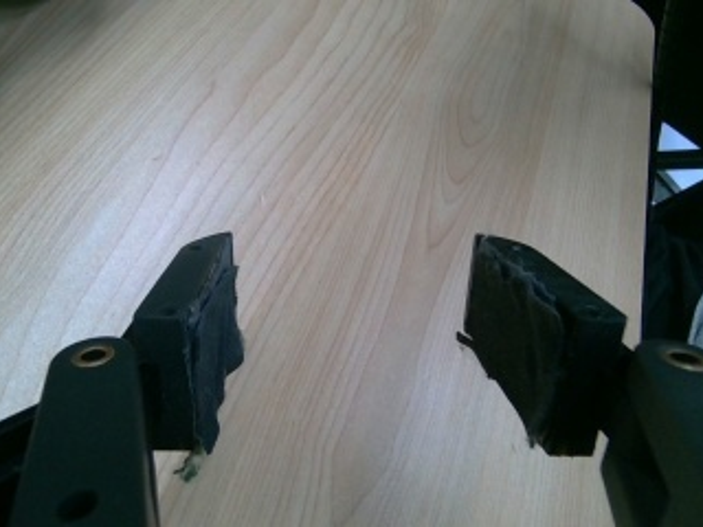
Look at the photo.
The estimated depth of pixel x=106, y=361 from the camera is 2.5 in.
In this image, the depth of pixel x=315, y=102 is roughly 9.5 in.
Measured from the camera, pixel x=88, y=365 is 2.5 in away.
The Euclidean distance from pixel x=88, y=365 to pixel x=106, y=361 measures 0.1 in.
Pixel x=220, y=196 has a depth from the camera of 7.8 in.
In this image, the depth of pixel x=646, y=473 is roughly 2.7 in.
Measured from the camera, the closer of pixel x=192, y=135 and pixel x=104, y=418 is pixel x=104, y=418.
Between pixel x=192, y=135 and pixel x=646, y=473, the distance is 7.7 in.
